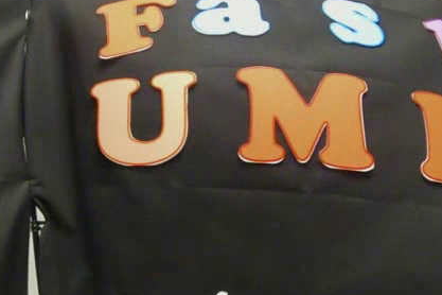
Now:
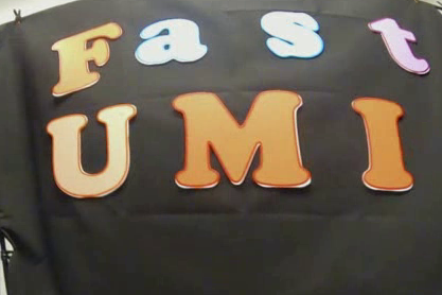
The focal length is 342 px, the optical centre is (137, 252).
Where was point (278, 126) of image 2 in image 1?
[344, 109]
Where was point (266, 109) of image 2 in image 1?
[333, 91]
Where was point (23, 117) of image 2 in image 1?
[61, 81]
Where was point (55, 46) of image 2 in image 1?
[101, 9]
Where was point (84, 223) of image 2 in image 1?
[130, 193]
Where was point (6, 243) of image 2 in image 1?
[38, 213]
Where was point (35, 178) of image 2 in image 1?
[72, 145]
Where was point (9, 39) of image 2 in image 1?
[45, 3]
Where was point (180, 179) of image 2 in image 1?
[243, 153]
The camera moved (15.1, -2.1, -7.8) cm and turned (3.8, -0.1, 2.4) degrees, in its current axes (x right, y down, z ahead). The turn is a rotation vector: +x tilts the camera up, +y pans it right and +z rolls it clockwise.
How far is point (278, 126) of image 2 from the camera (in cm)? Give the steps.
In image 1: (344, 109)
Lens distortion: too large to triangulate
Estimated depth ≈ 82.4 cm
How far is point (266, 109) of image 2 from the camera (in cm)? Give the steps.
In image 1: (333, 91)
Lens distortion: too large to triangulate
Estimated depth ≈ 82.9 cm
